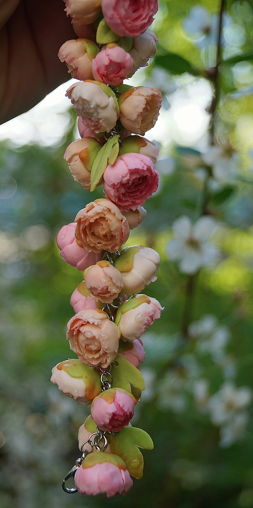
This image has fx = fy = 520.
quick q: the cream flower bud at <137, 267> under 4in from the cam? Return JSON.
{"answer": false}
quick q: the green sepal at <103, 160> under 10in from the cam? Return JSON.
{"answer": true}
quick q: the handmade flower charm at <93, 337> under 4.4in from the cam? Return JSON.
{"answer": false}
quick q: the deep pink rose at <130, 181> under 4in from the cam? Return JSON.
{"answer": false}
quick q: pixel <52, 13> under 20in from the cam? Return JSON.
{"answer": true}
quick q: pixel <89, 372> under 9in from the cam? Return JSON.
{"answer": true}
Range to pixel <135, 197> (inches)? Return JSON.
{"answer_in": 6.5}
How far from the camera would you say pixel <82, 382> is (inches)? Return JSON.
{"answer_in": 6.5}
